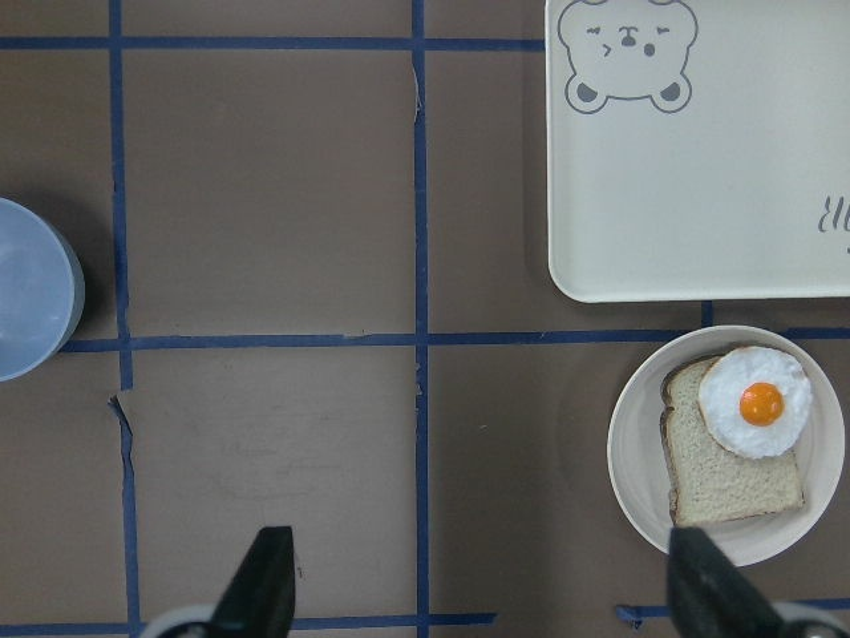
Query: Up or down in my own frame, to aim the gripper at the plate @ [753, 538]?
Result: Down
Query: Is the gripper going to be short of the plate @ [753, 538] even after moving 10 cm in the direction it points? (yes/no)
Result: Yes
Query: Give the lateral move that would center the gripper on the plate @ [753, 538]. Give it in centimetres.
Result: Right 25.4 cm
